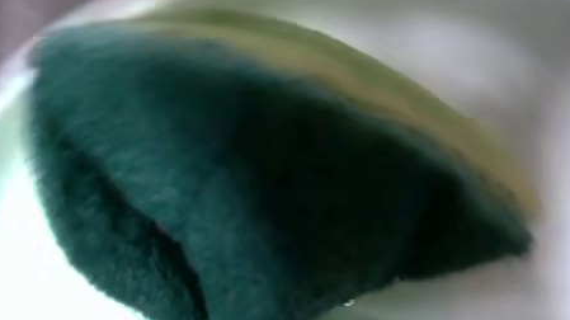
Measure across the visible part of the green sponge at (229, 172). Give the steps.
True size ≈ 8.2 cm
Opposite edges: (68, 254), (409, 82)
Size in the image = √((409 − 68)² + (254 − 82)²) = 382 px
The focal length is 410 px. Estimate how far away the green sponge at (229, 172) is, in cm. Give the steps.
Depth = focal length × true size ÷ size in the image = 410 × 8.2 ÷ 382 = 8.8 cm
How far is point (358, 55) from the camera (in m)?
0.083
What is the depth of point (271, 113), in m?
0.084
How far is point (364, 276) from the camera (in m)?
0.100
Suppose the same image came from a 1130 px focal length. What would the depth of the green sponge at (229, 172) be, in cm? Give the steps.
Depth = focal length × true size ÷ size in the image = 1130 × 8.2 ÷ 382 = 24.3 cm
